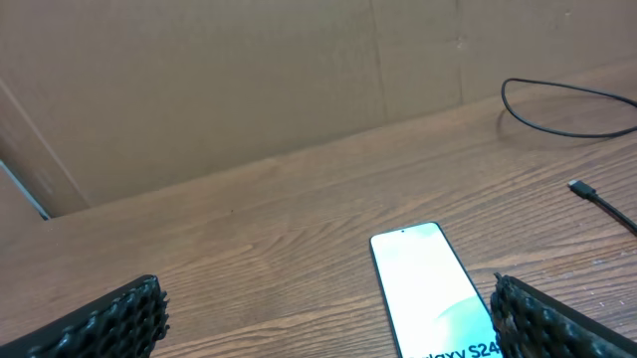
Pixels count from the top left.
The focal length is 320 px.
camera proximity the surface at (618, 191) vs the surface at (340, 124) = surface at (618, 191)
the surface at (539, 321) or the surface at (380, 247) farther away = surface at (380, 247)
the surface at (432, 36) observed depth (cm) = 56.1
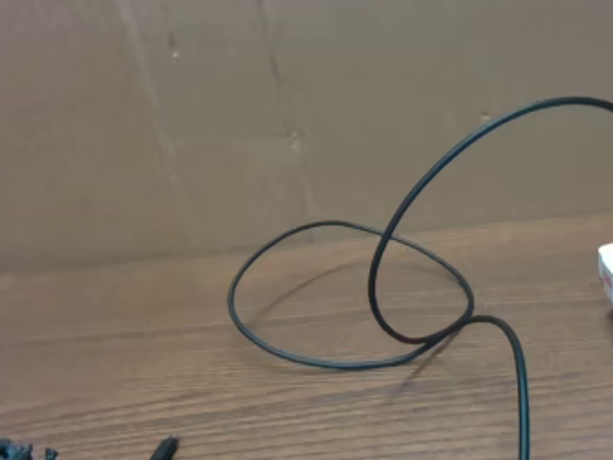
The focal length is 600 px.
camera proximity the surface at (568, 231) vs the surface at (191, 231) = surface at (568, 231)
the surface at (491, 299) or the surface at (193, 121) farther away = surface at (193, 121)
the surface at (171, 54) observed depth (cm) = 61.6
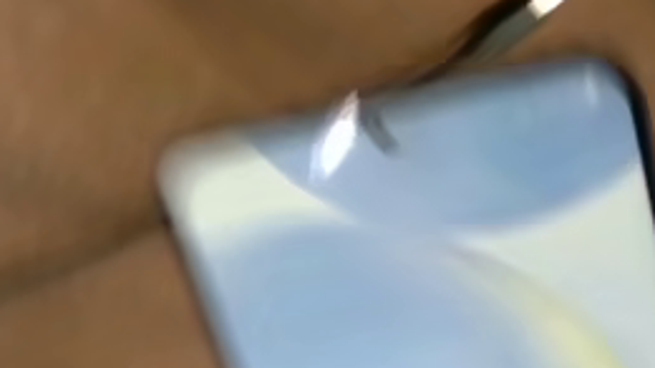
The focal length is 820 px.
camera proximity the surface at (129, 3) vs the surface at (132, 349) = surface at (129, 3)
the surface at (11, 8) or the surface at (540, 34) farther away = surface at (540, 34)
the surface at (212, 41) observed depth (cm) = 21.1
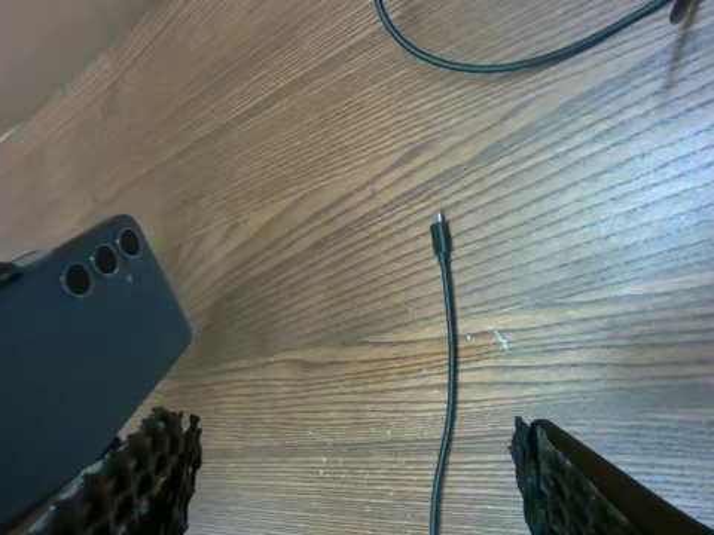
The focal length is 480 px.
camera proximity the surface at (24, 185) vs the surface at (308, 266) = surface at (308, 266)
the surface at (417, 510) or the surface at (9, 485) farther away = surface at (417, 510)
the surface at (164, 167) observed depth (cm) = 48.3
